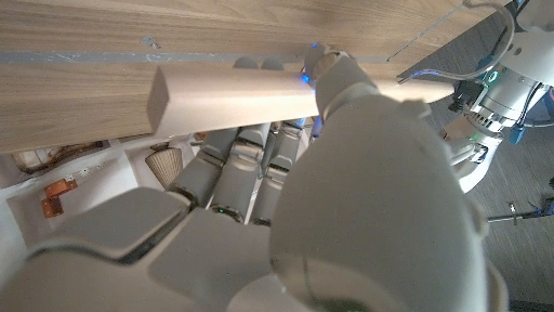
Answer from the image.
Question: What is the distance between point (518, 171) and point (379, 12), measured point to point, in mm? Tell me briefly.
Answer: 1769 mm

Question: Is point (379, 12) nearer the camera than point (513, 217), or is it the reverse? Tell me briefly.
Answer: The nearer one is point (379, 12).

Question: i need the depth for point (172, 11)
[mm] Tell me briefly.
Answer: Close to 287 mm.

Question: From the camera, how far is point (7, 206), in mm? Tell me briefly.
Answer: About 430 mm.

Question: Checking: how far is point (528, 179) from point (513, 217), in mm? Tell me briefly.
Answer: About 256 mm.

Question: If I'm looking through this camera, how far away is point (528, 179), in mm? Tell me briefly.
Answer: Depth: 1467 mm.

